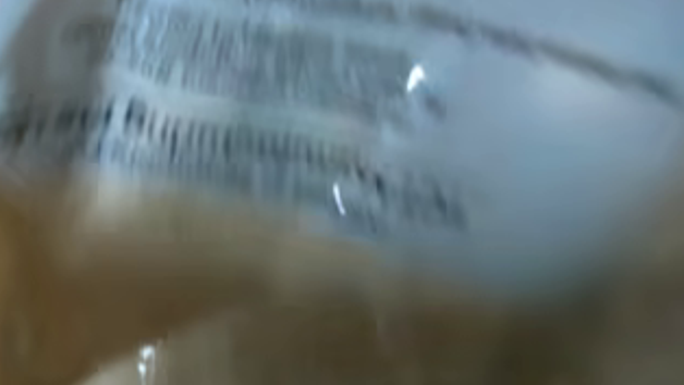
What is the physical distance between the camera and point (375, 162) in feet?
0.33

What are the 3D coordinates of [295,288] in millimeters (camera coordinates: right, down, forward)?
(-7, 14, 106)

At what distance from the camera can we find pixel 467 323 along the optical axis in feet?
0.34

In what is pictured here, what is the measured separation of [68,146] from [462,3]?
0.190 feet

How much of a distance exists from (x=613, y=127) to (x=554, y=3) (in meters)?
0.02

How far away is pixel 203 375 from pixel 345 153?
1.66 inches

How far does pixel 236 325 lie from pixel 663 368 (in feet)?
0.20

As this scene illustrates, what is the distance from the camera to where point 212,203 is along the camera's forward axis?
0.10m

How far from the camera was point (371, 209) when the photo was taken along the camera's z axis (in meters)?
0.10

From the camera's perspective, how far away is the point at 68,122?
99 mm

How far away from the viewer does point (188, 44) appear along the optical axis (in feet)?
0.32

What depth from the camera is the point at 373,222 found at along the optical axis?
0.10 metres

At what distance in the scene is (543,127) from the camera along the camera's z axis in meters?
0.10

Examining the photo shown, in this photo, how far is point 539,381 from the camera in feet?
0.35

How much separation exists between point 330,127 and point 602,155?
0.04 m

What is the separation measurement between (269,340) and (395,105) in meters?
0.04

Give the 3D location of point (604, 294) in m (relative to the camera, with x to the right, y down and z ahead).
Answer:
(0.035, 0.014, 0.102)

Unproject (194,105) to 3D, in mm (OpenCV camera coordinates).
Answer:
(-21, -12, 99)
